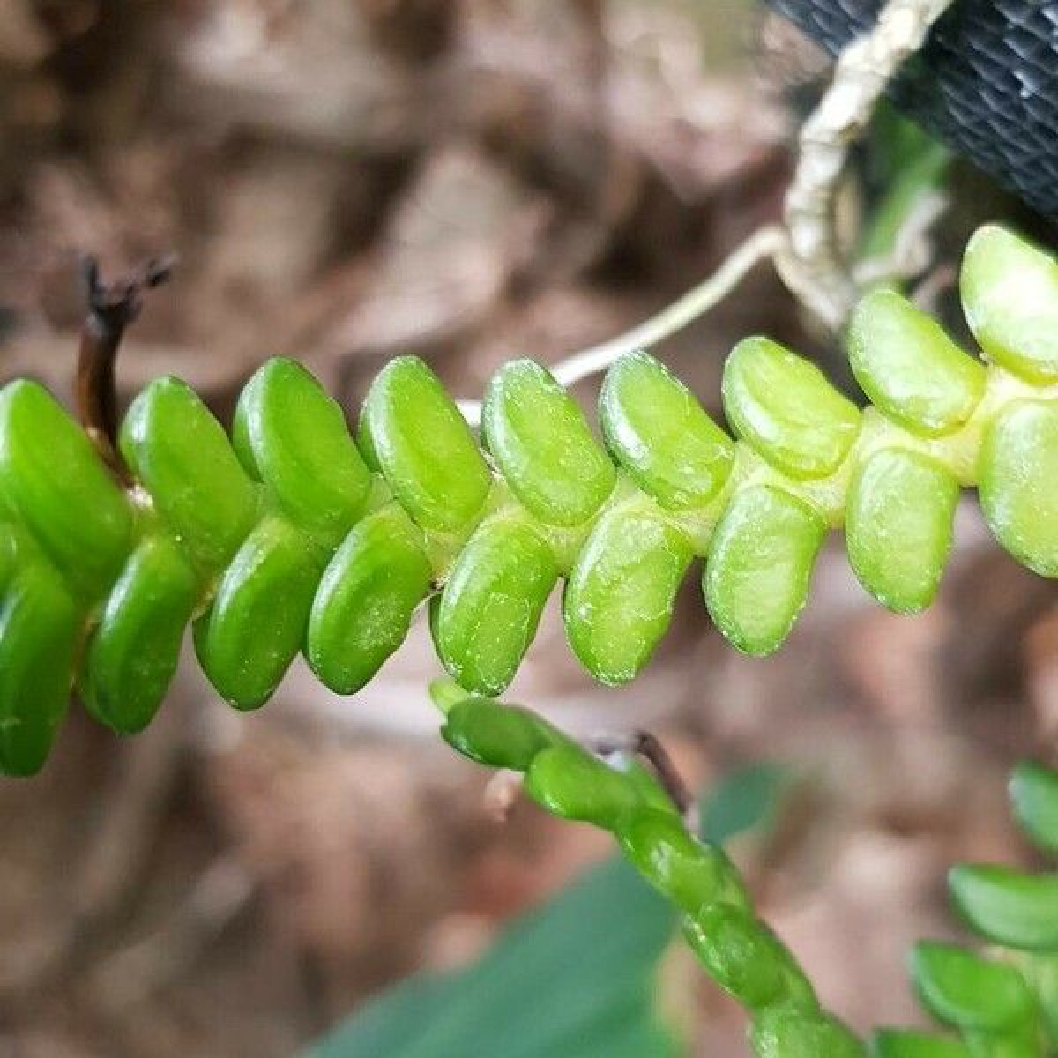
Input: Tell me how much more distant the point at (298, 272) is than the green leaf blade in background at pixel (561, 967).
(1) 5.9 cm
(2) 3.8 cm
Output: 2
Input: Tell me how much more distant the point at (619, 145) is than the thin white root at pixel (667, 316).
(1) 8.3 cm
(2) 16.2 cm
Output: 1
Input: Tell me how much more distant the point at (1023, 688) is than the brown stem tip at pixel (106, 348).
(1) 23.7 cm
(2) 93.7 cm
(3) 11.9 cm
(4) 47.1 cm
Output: 3
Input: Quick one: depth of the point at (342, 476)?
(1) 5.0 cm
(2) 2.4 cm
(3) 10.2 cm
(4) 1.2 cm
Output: 3
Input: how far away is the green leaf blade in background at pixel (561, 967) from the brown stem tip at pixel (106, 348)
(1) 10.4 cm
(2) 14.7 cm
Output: 1
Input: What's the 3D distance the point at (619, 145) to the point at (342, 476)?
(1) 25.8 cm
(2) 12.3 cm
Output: 2
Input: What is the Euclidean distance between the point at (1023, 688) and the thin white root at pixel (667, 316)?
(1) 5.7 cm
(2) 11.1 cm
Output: 2
